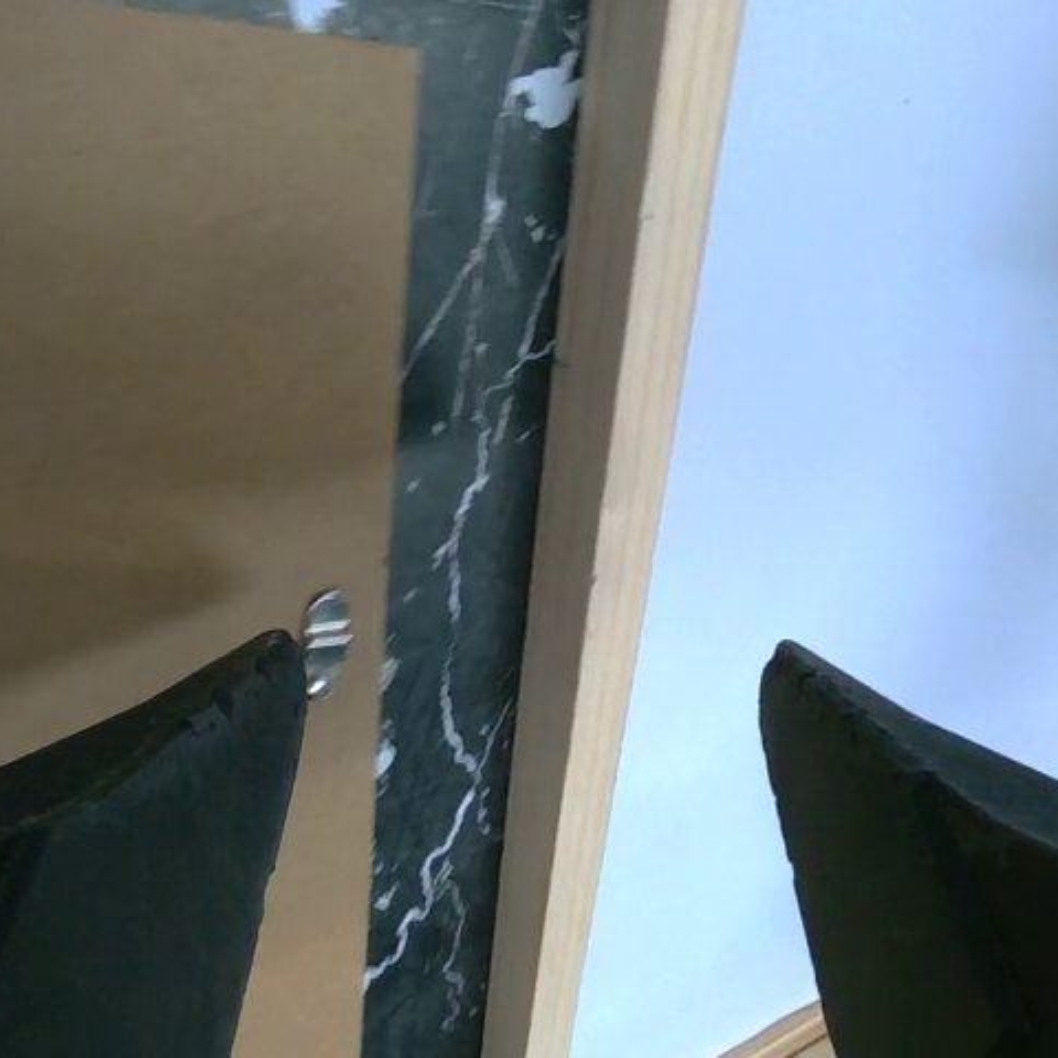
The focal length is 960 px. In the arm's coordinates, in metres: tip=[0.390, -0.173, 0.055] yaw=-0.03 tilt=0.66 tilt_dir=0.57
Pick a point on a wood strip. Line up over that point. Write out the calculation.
Wood strip: pixel (662, 42)
Spot straight below the gripper: (416, 543)
Error right in the picture ≈ 0.039 m
Error up in the picture ≈ 0.083 m
Picture right, in the arm's axes = (cos(yaw), sin(yaw)) = (cos(-0.03), sin(-0.03)) = (1.000, -0.030)
Picture up, in the arm's axes = (-sin(yaw), cos(yaw)) = (0.030, 1.000)
Move = error right × picture right + error up × picture up = 0.039 × (1.000, -0.030) + 0.083 × (0.030, 1.000) = (0.041, 0.082) m
New position = tip + move = (0.390, -0.173) + (0.041, 0.082) = (0.431, -0.091) m
Distance to move = √(0.041² + 0.082²) = 0.092 m
Lined up before the move (within 0.02 m)? 0.092 ≥ 0.02, so no
